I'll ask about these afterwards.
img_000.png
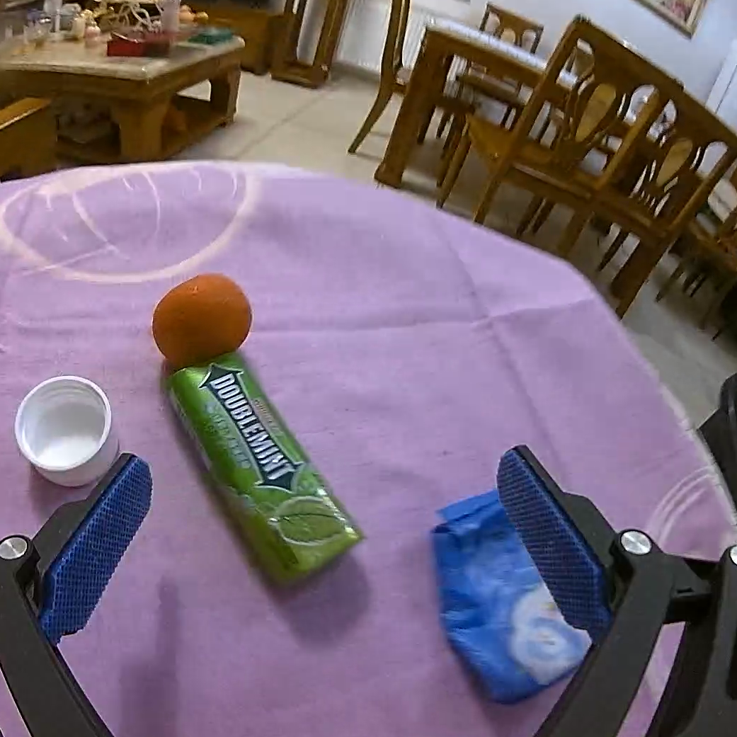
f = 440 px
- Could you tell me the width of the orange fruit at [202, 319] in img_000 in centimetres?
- approx. 3.6 centimetres
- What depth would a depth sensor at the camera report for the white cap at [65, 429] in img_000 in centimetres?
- approx. 13.6 centimetres
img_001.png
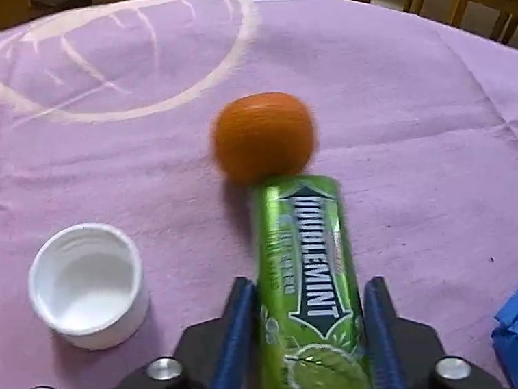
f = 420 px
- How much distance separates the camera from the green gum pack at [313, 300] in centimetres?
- approx. 10.7 centimetres
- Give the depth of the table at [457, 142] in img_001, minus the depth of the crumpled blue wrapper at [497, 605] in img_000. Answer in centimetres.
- 6.0 centimetres
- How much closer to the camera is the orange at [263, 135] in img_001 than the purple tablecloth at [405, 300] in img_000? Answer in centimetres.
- 8.1 centimetres
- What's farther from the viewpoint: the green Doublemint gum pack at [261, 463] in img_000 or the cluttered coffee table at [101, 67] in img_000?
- the cluttered coffee table
